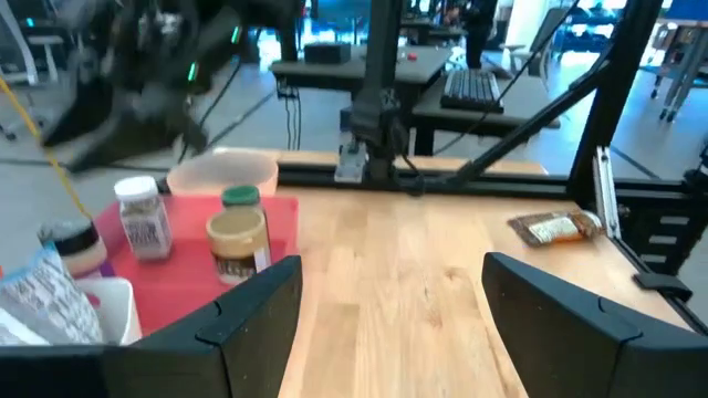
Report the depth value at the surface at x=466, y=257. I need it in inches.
19.8 inches.

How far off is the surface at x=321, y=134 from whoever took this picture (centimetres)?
It's 309.0 centimetres away.

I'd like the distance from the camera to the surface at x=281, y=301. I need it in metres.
The surface at x=281, y=301 sits about 0.086 metres away.

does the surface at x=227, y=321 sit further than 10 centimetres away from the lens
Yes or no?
no

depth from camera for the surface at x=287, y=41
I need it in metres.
1.024 metres.

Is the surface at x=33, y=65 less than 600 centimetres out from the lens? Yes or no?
yes

